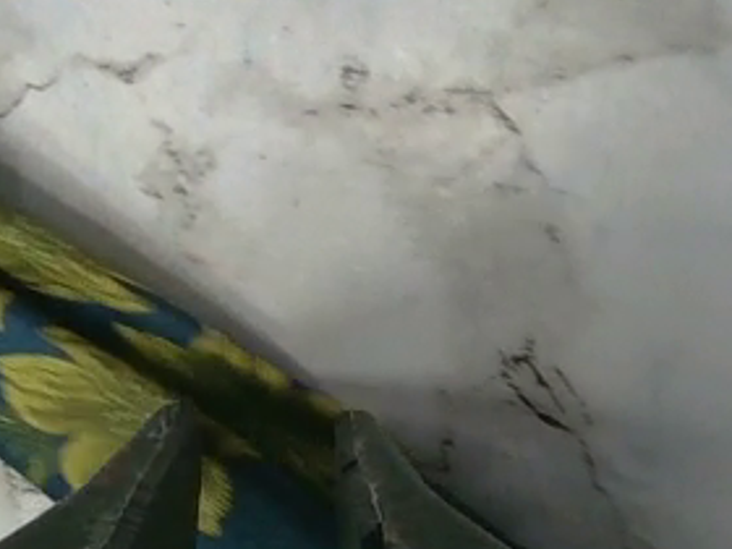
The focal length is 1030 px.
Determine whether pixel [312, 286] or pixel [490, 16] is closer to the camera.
pixel [490, 16]
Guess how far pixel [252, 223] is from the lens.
about 15 centimeters
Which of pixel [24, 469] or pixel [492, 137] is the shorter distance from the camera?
pixel [492, 137]
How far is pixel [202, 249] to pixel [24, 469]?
about 5 centimeters
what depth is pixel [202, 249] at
about 16 centimeters
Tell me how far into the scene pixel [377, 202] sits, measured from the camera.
about 14 centimeters
